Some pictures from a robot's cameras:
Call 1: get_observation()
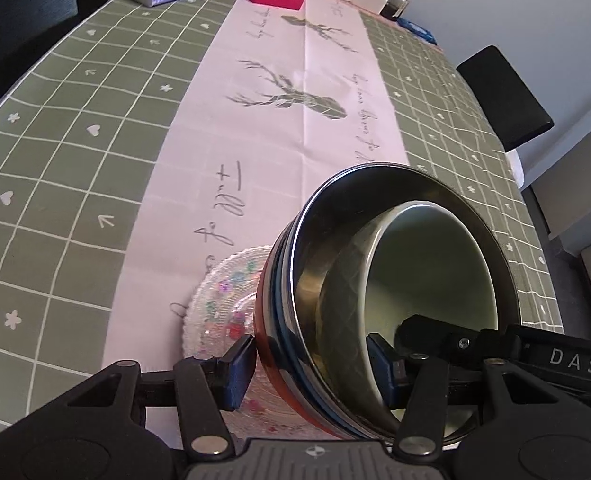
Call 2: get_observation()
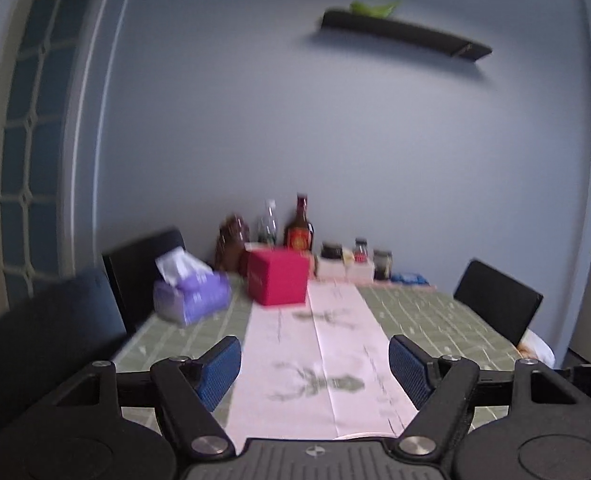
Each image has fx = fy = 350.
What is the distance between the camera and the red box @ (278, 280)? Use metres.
approximately 0.823 m
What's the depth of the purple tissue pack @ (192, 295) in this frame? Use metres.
approximately 0.690 m
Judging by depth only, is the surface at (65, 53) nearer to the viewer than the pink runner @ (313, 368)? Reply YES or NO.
NO
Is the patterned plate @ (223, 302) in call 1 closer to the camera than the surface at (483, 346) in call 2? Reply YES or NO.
YES
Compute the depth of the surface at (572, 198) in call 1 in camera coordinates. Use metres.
approximately 2.027 m
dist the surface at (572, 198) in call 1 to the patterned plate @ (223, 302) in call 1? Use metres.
approximately 2.787 m
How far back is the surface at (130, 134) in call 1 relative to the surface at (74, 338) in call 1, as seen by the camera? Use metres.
approximately 0.105 m
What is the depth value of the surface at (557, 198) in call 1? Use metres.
approximately 2.171 m
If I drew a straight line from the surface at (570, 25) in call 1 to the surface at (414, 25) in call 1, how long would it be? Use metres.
approximately 0.628 m
